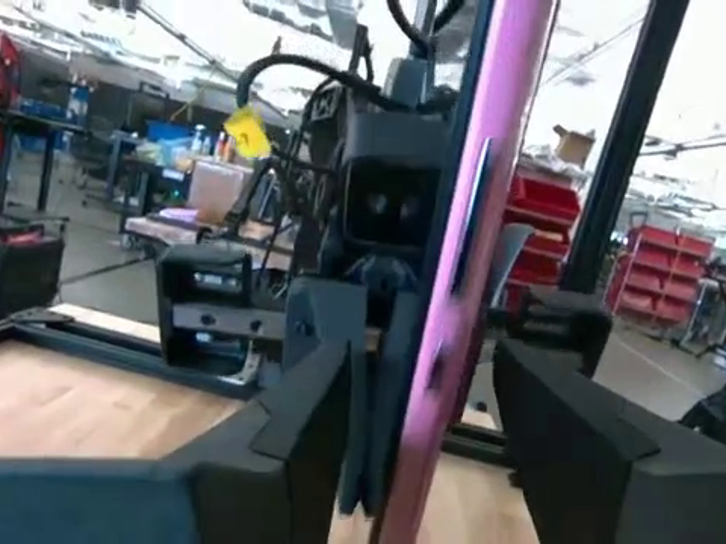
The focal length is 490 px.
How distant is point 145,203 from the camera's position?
4.54 m

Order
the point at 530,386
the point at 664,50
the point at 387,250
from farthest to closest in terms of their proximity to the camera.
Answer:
the point at 664,50
the point at 387,250
the point at 530,386

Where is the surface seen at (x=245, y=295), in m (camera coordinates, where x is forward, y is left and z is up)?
(0.217, 0.051, -0.010)

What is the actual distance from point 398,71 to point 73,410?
1.774 feet

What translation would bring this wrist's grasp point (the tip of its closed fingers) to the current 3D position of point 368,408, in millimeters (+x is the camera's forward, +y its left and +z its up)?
(53, 13, -25)

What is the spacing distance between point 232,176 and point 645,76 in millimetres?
2239

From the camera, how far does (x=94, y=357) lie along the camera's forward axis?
2.298ft

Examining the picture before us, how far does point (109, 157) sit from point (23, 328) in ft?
15.80

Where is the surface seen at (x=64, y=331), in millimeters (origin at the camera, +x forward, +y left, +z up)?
(718, 430, -86)

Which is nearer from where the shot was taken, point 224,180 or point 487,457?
point 487,457

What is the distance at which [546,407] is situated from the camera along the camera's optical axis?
77mm

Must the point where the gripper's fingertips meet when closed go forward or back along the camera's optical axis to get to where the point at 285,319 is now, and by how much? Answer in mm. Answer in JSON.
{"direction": "forward", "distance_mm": 92}

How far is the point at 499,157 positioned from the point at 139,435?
1.899ft

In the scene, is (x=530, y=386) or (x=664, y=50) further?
(x=664, y=50)

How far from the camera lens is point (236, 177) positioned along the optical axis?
2559mm

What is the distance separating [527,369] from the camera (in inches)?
3.36

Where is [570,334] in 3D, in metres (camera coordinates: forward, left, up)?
(0.209, -0.090, -0.027)

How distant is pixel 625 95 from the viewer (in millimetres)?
593

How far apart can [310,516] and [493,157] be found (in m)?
0.07

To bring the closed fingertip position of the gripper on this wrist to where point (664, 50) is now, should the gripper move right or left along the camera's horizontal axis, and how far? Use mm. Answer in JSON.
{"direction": "right", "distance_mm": 350}

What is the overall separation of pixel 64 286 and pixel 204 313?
11.283 ft

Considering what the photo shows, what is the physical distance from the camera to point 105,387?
638 millimetres

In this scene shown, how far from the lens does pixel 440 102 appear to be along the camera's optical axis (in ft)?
0.80

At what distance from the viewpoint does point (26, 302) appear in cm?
276.4

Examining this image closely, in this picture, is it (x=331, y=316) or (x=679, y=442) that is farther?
(x=331, y=316)

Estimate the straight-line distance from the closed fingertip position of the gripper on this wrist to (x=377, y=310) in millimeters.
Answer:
103

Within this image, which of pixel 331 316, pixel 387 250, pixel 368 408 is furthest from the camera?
pixel 387 250
